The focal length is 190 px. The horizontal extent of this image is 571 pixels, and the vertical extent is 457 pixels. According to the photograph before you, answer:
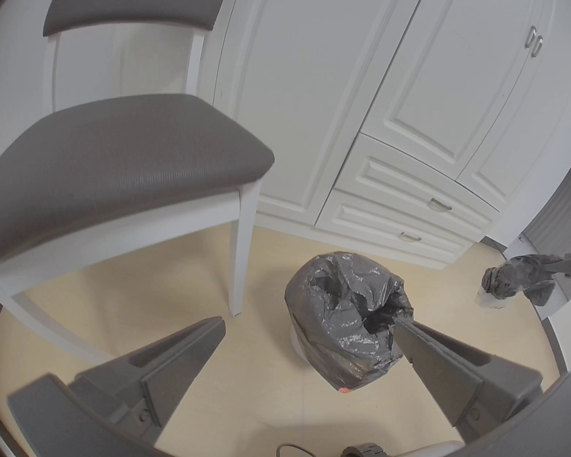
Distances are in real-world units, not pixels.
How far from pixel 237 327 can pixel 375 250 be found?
2.039ft

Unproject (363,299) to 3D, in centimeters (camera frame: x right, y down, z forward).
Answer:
(15.4, 14.2, 34.5)

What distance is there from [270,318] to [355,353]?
29.8 cm

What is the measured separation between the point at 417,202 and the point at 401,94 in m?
0.357

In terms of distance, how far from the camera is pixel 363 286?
0.359 m

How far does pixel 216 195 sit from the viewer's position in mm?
205

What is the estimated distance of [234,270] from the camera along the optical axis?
1.094 ft

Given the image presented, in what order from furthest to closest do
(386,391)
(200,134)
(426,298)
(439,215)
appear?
(426,298) > (439,215) > (386,391) > (200,134)

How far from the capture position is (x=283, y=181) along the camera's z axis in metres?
0.585

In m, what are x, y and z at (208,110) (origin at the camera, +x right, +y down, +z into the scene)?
(-0.133, -0.195, 0.277)

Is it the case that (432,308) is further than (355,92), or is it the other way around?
(432,308)

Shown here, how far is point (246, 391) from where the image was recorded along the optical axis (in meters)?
0.350

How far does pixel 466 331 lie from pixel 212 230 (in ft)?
3.842

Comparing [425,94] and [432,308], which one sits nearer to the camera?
[425,94]

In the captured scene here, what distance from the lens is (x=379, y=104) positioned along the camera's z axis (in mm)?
393

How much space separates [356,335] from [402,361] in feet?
1.334

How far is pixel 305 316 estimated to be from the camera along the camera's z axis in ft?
0.969

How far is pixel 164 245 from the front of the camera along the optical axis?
571 millimetres

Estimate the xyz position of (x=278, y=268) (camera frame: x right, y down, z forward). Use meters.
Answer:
(-0.023, 0.132, 0.628)

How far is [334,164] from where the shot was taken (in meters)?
0.523

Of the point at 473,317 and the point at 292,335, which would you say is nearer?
the point at 292,335

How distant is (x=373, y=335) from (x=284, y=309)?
300 millimetres

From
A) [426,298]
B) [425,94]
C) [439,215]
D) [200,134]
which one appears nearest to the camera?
[200,134]
